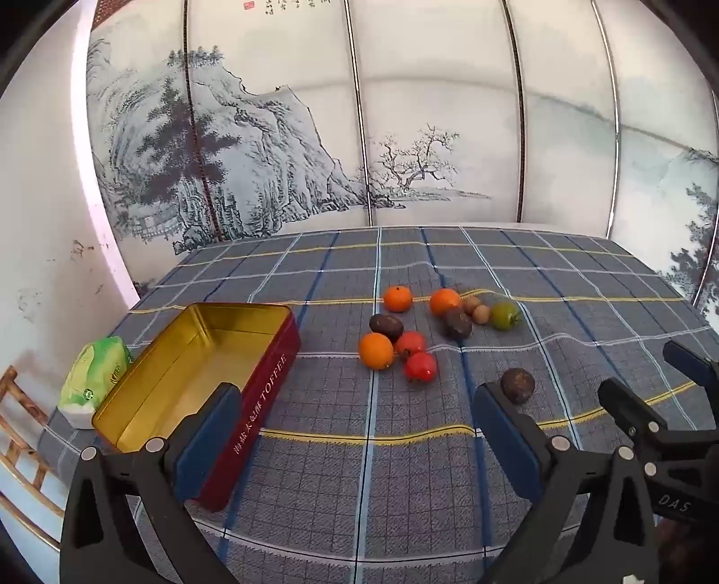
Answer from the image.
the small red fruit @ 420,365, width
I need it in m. about 0.035 m
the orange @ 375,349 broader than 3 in no
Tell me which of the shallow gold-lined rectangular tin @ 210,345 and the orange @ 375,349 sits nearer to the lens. the orange
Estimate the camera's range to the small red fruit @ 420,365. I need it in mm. about 283 mm
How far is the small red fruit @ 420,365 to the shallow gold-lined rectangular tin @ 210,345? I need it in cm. about 30.4 cm
